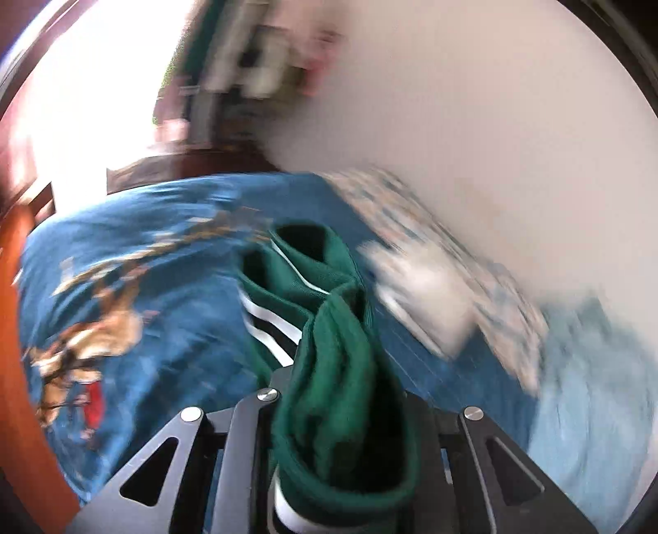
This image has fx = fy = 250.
### Guess how far the pale wall at x=494, y=103 is from the lens. Use millimetres. No need to be exact. Answer in a sentence.
The depth is 774 mm.

### Work out how far the spot at x=145, y=173 is from the pale wall at x=494, y=103. Use millimetres. No need to be exact. Tell me briefly.
Best guess: 1890 mm.

### What is the distance between the camera and the blue patterned bedspread at x=136, y=255? Use millimetres. No need to be exact. Answer in a sentence.
That's 345 mm.

### Distance of the spot at x=131, y=199 from the lens? Use millimetres. No need to be exact. Tell me briefly.
Approximately 392 mm.

### Tell me: the spot at x=293, y=96 or the spot at x=497, y=212, which is nearer the camera? Tell me briefly.
The spot at x=497, y=212, it seems.

